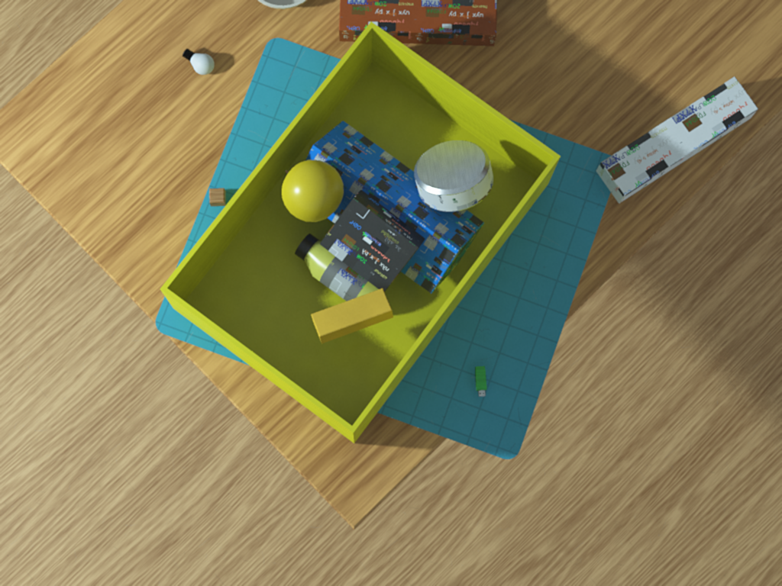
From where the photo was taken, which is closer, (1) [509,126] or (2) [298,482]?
(1) [509,126]

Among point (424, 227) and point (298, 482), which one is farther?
point (298, 482)

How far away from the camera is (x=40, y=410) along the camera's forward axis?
8.383 ft

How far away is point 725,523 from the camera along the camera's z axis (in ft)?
8.321

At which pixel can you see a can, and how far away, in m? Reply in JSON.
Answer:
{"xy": [454, 175], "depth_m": 1.712}

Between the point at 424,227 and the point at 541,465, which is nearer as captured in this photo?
the point at 424,227

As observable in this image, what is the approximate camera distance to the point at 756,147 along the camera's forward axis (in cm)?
265.6

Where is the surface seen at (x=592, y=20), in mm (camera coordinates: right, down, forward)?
(241, -327, 1873)

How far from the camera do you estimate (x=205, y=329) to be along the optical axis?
1749mm

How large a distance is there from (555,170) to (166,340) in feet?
3.145

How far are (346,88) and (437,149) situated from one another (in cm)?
15.4

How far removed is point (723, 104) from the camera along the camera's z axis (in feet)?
5.953

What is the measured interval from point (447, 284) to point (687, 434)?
0.899 m

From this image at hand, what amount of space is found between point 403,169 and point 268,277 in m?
0.201

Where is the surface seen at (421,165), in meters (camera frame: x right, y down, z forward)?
(0.034, -0.142, 1.734)

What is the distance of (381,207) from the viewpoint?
1.718m

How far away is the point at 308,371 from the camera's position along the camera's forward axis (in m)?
1.785

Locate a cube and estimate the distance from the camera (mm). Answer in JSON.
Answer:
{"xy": [217, 197], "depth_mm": 1807}

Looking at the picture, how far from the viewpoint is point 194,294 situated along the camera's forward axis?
1800 millimetres
